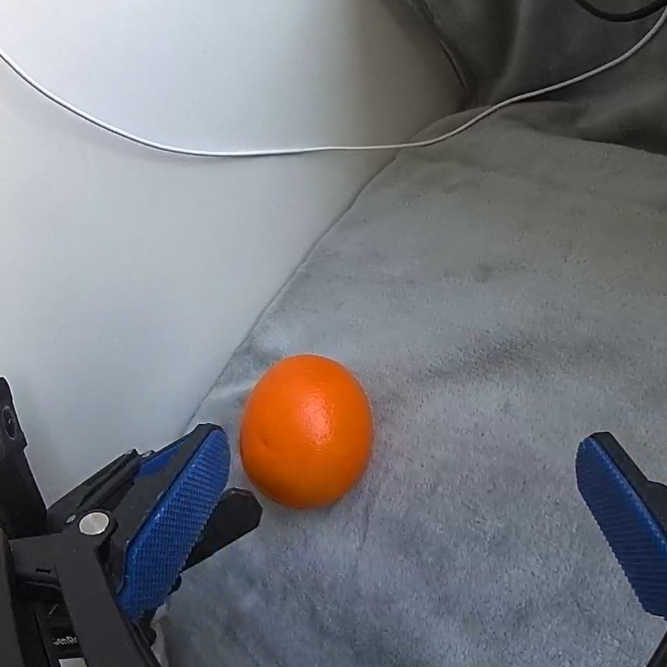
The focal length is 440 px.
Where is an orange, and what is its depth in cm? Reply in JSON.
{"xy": [307, 431], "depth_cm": 17.9}
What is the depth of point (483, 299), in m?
0.222
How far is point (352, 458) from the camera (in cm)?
18.8
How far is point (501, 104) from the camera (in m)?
0.287
